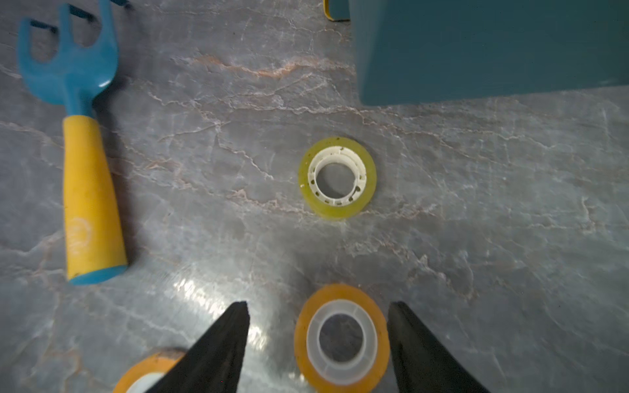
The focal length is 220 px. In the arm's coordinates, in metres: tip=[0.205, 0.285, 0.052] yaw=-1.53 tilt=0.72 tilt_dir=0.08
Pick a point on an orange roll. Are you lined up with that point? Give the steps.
Orange roll: pixel (341, 336)
Where the gripper would land if lowered straight down: (319, 300)
Error right in the picture ~ 0.012 m
Error up in the picture ~ -0.020 m
Picture right, in the arm's axes = (cos(yaw), sin(yaw)) = (cos(-1.53), sin(-1.53)) = (0.041, -0.999)
Picture up, in the arm's axes = (-sin(yaw), cos(yaw)) = (0.999, 0.041)
Move = error right * picture right + error up * picture up = 0.012 * (0.041, -0.999) + (-0.020) * (0.999, 0.041) = (-0.019, -0.013) m
Target = tip + move = (0.205, 0.285) + (-0.019, -0.013) = (0.186, 0.272) m
Distance to move = sqrt((-0.019)**2 + (-0.013)**2) = 0.023 m
Lined up (within 0.02 m)? 0.023 >= 0.02, so no
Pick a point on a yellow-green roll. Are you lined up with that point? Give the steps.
Yellow-green roll: pixel (336, 179)
Where the gripper would land if lowered straight down: (319, 300)
Error right in the picture ~ 0.012 m
Error up in the picture ~ 0.071 m
Picture right, in the arm's axes = (cos(yaw), sin(yaw)) = (cos(-1.53), sin(-1.53)) = (0.041, -0.999)
Picture up, in the arm's axes = (-sin(yaw), cos(yaw)) = (0.999, 0.041)
Move = error right * picture right + error up * picture up = 0.012 * (0.041, -0.999) + 0.071 * (0.999, 0.041) = (0.071, -0.009) m
Target = tip + move = (0.205, 0.285) + (0.071, -0.009) = (0.276, 0.276) m
Distance to move = sqrt(0.071**2 + (-0.009)**2) = 0.072 m
Lined up (within 0.02 m)? 0.072 >= 0.02, so no
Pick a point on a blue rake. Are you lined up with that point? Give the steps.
Blue rake: pixel (90, 190)
Where the gripper would land if lowered straight down: (319, 300)
Error right in the picture ~ -0.141 m
Error up in the picture ~ 0.059 m
Picture right, in the arm's axes = (cos(yaw), sin(yaw)) = (cos(-1.53), sin(-1.53)) = (0.041, -0.999)
Picture up, in the arm's axes = (-sin(yaw), cos(yaw)) = (0.999, 0.041)
Move = error right * picture right + error up * picture up = -0.141 * (0.041, -0.999) + 0.059 * (0.999, 0.041) = (0.053, 0.143) m
Target = tip + move = (0.205, 0.285) + (0.053, 0.143) = (0.258, 0.428) m
Distance to move = sqrt(0.053**2 + 0.143**2) = 0.153 m
Lined up (within 0.02 m)? 0.153 >= 0.02, so no
